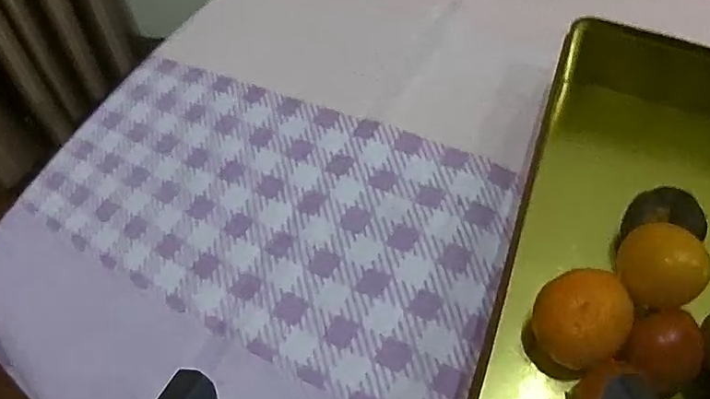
**gripper aperture needed for the orange fruit @ <585, 311>? Measure in millimetres.**
approx. 40 millimetres

**Need depth of the orange fruit @ <585, 311> from the camera. Measure in millimetres.**
approx. 204 millimetres

